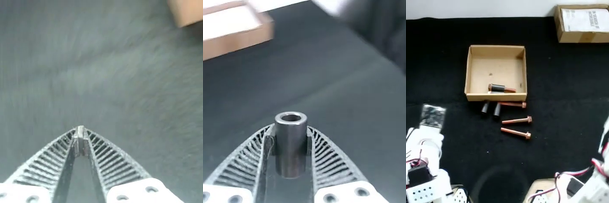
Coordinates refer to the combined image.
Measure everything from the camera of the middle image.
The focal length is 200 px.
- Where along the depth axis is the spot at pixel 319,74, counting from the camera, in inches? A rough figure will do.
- The depth is 19 inches.
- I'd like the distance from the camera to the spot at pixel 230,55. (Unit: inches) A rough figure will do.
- Maybe 18 inches.
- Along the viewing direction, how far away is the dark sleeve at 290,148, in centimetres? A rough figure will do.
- Estimated at 12 centimetres.
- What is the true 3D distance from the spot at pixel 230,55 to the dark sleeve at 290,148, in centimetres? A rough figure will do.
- Approximately 41 centimetres.
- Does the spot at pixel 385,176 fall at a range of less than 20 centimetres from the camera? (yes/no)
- no
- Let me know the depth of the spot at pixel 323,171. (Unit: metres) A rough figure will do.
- It's roughly 0.09 metres from the lens.
